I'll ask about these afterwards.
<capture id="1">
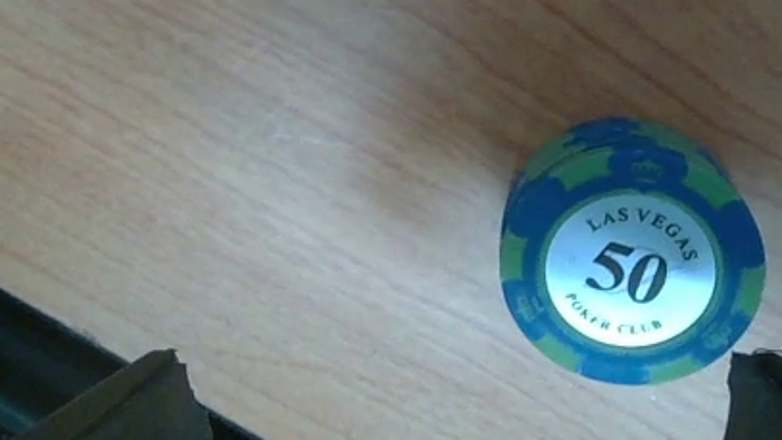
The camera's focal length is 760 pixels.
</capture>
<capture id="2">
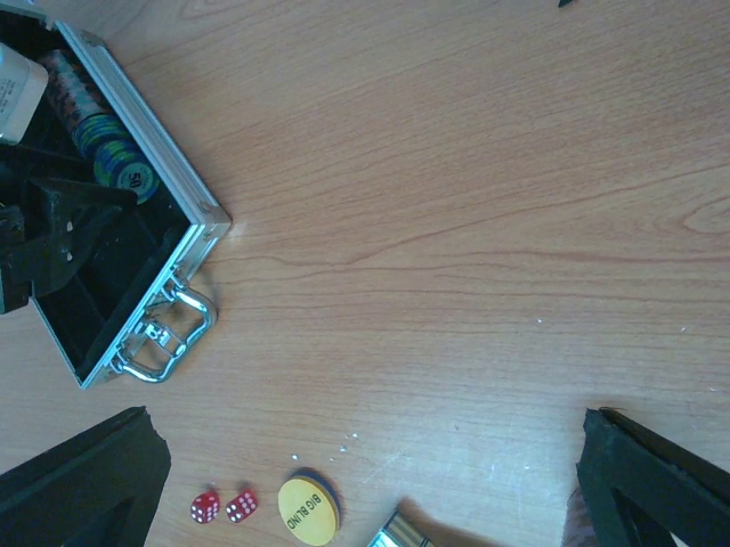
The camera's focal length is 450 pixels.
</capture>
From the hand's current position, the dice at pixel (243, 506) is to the left.
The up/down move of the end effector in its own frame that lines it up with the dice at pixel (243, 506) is 22 centimetres down.
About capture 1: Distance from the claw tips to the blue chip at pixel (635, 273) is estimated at 3 centimetres.
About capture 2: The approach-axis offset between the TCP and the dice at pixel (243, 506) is 15 centimetres.
